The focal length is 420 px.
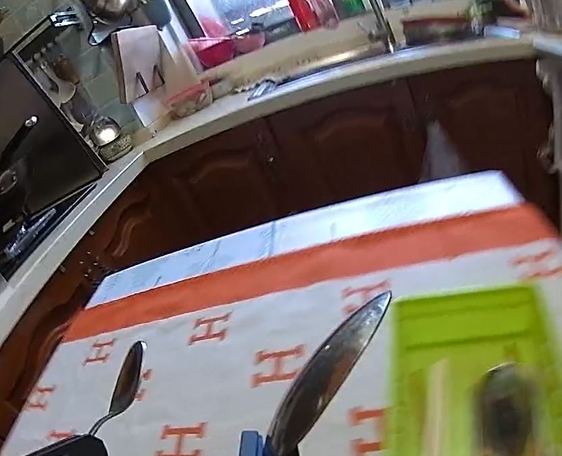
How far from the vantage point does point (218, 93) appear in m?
1.40

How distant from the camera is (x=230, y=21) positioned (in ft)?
5.05

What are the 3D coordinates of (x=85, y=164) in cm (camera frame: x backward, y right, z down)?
(-102.0, -51.4, -19.4)

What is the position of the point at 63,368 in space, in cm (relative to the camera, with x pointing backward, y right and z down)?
(-48.4, -30.0, 17.8)

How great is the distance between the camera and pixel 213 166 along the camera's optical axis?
1094 millimetres

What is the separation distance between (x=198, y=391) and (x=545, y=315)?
0.30 m

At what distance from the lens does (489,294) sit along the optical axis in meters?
0.28

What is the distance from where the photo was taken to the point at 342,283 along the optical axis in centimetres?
41.7

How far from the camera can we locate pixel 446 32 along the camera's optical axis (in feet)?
3.35

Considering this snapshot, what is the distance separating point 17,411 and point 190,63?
1.31 metres

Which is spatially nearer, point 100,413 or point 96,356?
point 100,413

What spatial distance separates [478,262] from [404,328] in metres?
0.13

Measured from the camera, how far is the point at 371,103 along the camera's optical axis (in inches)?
38.30

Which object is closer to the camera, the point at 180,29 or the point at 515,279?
the point at 515,279

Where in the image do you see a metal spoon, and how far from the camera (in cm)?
(326,370), 11.6 cm

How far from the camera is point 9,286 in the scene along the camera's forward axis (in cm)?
60.0

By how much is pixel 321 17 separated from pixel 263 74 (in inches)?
12.08

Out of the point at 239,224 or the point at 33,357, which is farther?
the point at 239,224
